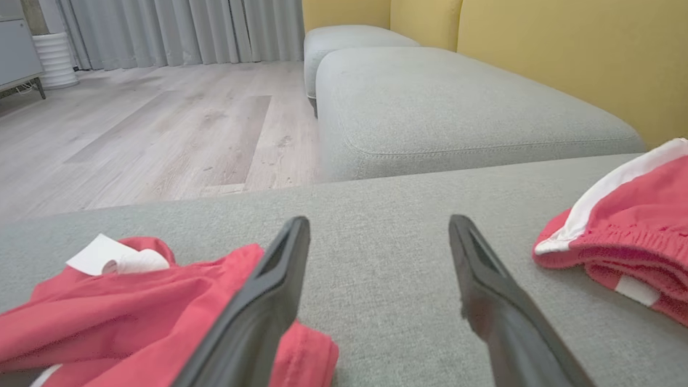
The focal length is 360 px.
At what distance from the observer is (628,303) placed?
0.187m

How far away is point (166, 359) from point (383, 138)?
18.46 inches

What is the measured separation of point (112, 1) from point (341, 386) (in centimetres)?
376.7

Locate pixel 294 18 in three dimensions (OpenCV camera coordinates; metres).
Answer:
(-0.432, -1.547, 3.188)

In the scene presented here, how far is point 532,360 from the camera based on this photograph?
6.4 cm

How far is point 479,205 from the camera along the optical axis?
0.294 metres

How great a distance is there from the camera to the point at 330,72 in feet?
3.559

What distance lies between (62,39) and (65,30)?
71.4 cm

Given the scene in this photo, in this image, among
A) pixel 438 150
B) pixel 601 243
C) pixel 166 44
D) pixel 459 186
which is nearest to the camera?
pixel 601 243

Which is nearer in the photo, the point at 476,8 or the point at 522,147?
the point at 522,147

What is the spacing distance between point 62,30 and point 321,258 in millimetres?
3842

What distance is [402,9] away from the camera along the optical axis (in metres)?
2.169

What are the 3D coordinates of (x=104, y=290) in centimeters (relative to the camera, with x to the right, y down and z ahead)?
(-11.8, 4.8, 18.3)

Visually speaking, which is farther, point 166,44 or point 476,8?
point 166,44

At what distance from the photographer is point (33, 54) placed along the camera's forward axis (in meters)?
2.215

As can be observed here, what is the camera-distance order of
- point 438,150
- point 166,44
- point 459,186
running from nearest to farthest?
point 459,186 → point 438,150 → point 166,44

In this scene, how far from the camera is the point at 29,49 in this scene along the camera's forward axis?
218.7 centimetres

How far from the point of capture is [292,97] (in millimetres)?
2124

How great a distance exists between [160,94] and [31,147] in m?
0.863

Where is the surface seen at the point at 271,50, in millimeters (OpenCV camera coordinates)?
(-649, -1292, 3280)

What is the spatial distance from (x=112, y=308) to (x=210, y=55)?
3.504 m

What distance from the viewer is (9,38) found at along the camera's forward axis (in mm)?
2036

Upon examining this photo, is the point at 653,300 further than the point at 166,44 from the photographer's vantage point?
No
